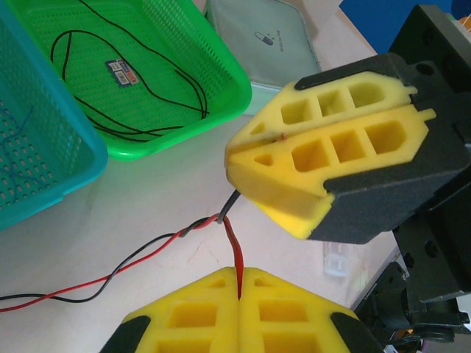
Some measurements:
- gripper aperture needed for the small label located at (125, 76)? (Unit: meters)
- Close to 0.031 meters.
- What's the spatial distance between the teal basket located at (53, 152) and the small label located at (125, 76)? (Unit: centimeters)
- It's about 17.9 centimeters.
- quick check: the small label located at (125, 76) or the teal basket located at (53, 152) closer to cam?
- Pretty sure it's the teal basket.
